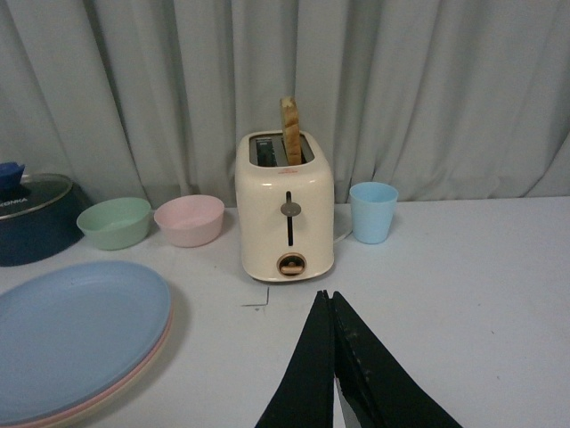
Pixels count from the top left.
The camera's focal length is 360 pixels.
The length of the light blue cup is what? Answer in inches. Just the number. 4.1
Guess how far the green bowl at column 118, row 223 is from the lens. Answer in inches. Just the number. 25.9
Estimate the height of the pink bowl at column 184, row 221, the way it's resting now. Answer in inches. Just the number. 1.7
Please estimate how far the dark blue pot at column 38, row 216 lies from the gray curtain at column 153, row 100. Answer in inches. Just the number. 10.1
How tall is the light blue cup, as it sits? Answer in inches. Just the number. 3.2
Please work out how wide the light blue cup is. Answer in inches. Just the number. 2.5
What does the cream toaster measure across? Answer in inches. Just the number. 4.9
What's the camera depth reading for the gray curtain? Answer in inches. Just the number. 23.1
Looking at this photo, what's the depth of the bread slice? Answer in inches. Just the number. 18.6
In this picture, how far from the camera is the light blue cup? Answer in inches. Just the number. 21.5
